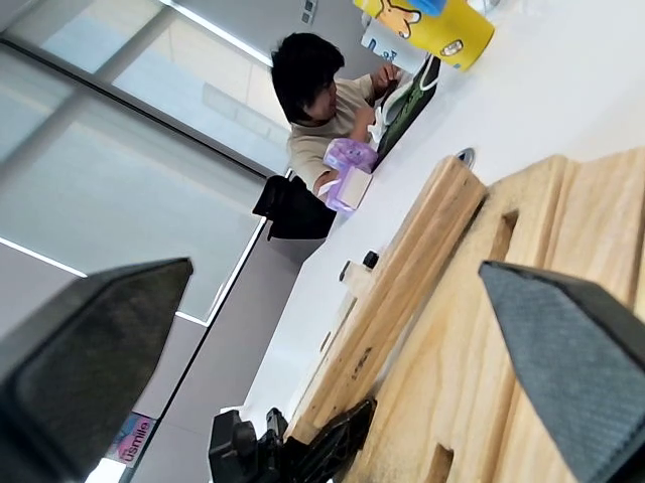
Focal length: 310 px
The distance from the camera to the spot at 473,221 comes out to 224 mm.
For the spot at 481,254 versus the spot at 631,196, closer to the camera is the spot at 631,196.
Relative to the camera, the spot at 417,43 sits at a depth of 461 mm.
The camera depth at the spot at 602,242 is 135 mm.
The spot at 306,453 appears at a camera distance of 234 mm.
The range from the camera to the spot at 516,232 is 179 mm.
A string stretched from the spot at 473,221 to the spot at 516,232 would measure 47 mm.
